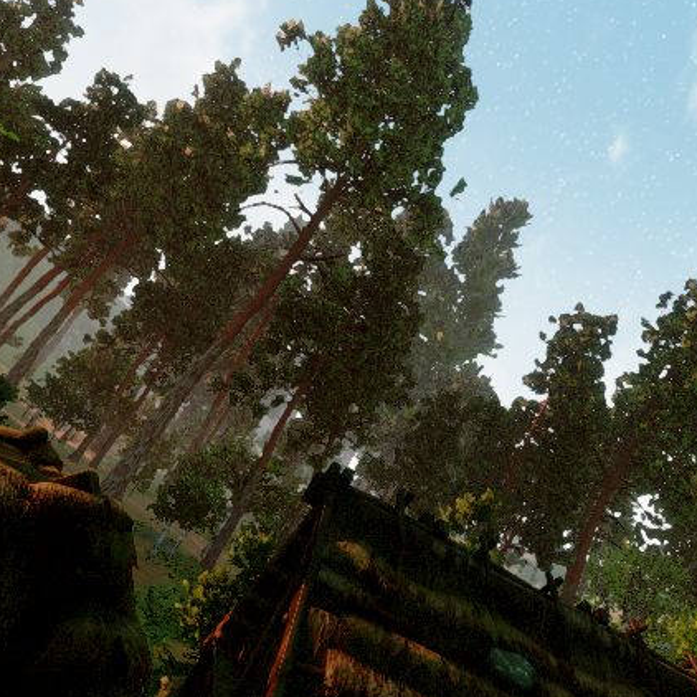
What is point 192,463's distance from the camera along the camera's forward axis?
1889 inches

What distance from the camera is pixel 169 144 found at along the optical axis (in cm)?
4472

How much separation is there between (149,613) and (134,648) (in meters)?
23.6

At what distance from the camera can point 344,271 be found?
45.2 m

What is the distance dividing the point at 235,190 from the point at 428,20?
22242mm

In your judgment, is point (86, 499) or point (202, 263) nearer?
point (86, 499)

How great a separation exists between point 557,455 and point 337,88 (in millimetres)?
37382

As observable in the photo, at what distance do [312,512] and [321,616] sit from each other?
8.73ft

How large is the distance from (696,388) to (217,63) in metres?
52.1

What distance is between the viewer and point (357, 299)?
45489 millimetres

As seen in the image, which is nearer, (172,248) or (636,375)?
(172,248)

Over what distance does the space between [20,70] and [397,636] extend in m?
56.8

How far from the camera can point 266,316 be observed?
206 ft

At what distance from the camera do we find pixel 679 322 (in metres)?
49.3

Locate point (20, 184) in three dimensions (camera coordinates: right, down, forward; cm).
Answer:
(-2220, -1113, 3875)

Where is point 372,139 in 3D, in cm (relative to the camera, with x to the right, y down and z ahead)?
(187, -1488, 3855)

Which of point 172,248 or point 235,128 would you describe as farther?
point 235,128

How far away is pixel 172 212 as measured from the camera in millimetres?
47964

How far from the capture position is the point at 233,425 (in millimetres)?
67924

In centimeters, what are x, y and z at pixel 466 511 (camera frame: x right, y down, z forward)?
(587, 804, 2530)

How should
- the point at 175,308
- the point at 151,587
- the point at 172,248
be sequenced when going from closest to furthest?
the point at 151,587 → the point at 172,248 → the point at 175,308

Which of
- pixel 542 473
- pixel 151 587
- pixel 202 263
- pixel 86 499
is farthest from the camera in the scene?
pixel 202 263

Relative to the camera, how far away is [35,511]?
14.5ft
